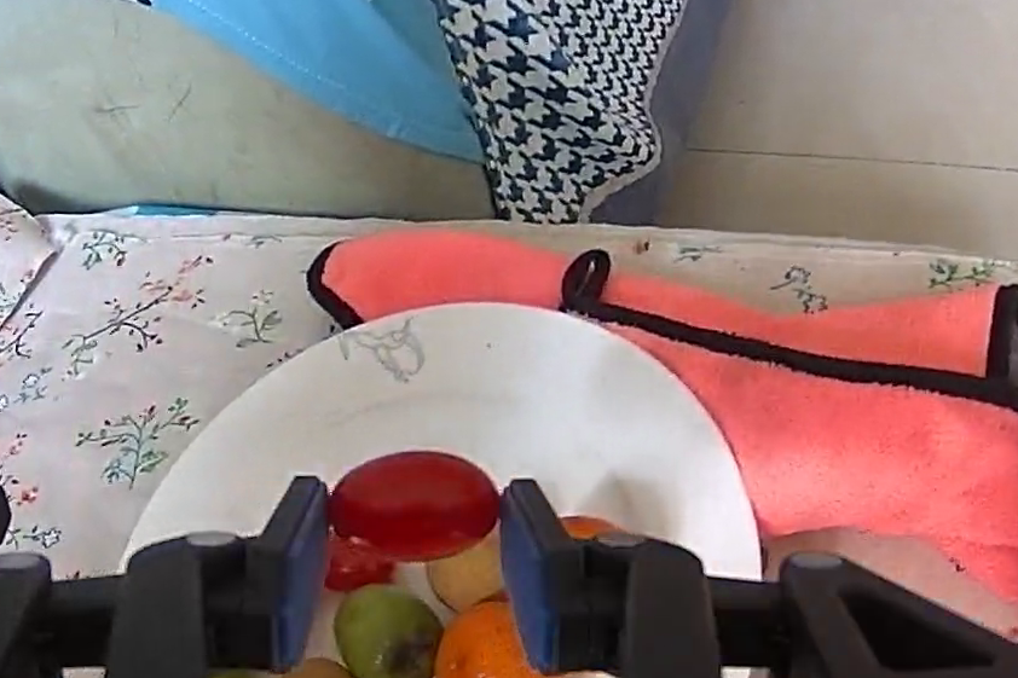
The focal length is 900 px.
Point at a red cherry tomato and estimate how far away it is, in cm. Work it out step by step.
Position in the image: (405, 503)
Edges: (414, 451), (414, 561)
Span in the image = 561 - 451 = 110 px
Actual span ≈ 1.8 cm
Distance = focal length × actual span / span in the image = 900 × 1.8 / 110 = 14.7 cm
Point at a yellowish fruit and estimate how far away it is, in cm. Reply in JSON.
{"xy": [466, 580], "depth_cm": 22.9}
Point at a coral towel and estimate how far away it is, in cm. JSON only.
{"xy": [936, 422], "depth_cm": 19.5}
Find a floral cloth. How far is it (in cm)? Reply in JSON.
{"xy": [62, 355], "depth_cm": 42.5}
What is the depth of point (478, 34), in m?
0.432
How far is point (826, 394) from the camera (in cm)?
21.4
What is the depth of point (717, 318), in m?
0.268
